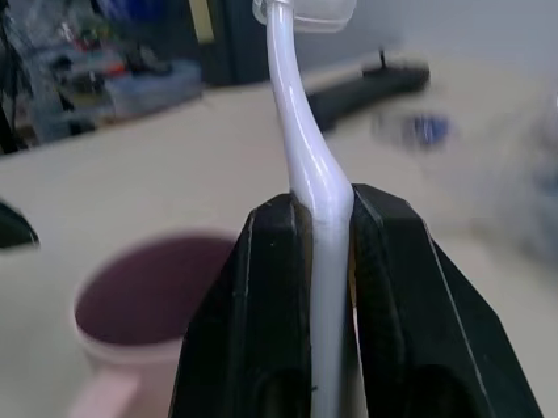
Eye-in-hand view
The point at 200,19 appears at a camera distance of 98 cm.
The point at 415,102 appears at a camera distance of 63 cm.
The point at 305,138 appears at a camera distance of 10 cm.
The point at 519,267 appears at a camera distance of 34 cm.
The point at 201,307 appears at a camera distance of 7 cm.
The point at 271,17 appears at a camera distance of 13 cm.
